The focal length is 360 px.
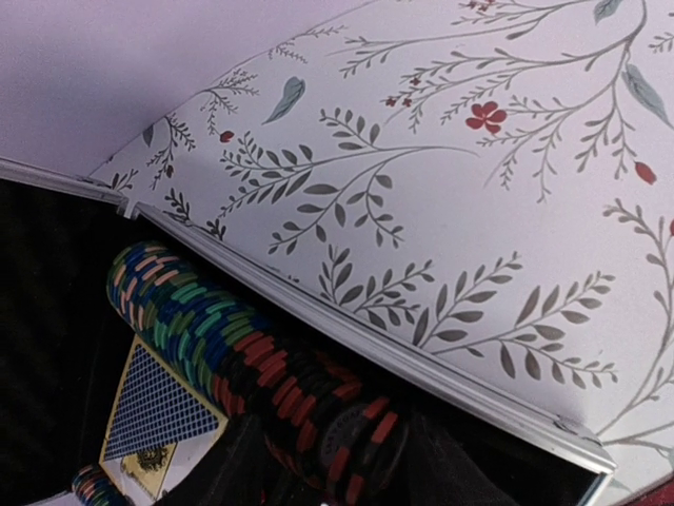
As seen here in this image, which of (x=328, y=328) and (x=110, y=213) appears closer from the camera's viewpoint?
(x=328, y=328)

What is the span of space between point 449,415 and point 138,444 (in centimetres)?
14.0

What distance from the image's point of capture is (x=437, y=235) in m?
0.125

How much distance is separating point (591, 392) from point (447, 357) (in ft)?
0.180

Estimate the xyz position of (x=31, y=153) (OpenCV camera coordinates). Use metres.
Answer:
(-0.211, -0.066, 0.182)

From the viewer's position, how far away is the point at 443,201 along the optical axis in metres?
0.126

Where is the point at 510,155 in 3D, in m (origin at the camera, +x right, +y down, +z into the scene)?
(0.064, -0.034, 0.117)

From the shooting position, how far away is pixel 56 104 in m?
0.155

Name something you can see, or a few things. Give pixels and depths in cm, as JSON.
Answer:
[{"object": "blue-backed card", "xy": [159, 405], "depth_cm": 13.3}]

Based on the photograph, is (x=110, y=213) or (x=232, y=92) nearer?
(x=110, y=213)

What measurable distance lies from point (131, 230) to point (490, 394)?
15.7 cm

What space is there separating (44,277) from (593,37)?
25.9cm

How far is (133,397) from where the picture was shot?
0.461ft

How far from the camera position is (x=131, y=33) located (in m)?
0.134

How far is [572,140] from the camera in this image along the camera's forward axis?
0.354 feet

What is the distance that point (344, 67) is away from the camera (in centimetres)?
15.1

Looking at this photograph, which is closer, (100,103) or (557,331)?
(557,331)

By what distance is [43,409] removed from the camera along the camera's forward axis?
138mm
